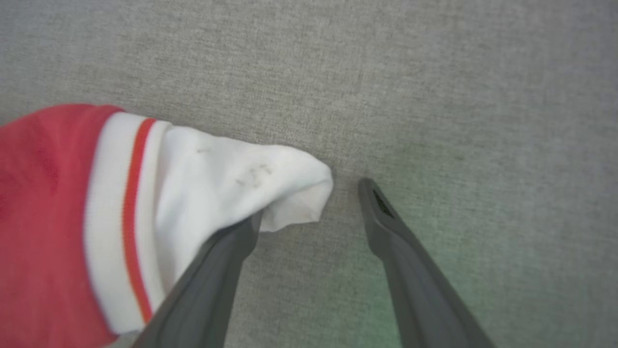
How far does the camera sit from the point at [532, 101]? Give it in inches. Approx. 3.7 inches
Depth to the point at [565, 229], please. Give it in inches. Approx. 3.5 inches
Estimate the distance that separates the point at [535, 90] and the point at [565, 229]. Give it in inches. Approx. 2.3 inches
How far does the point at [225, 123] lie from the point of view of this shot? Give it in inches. Approx. 4.1 inches
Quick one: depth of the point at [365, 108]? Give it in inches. Approx. 3.9 inches
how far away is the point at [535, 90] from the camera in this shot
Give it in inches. Approx. 3.7 inches
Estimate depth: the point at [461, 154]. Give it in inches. Approx. 3.7 inches
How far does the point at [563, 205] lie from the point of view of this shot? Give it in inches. Approx. 3.5 inches
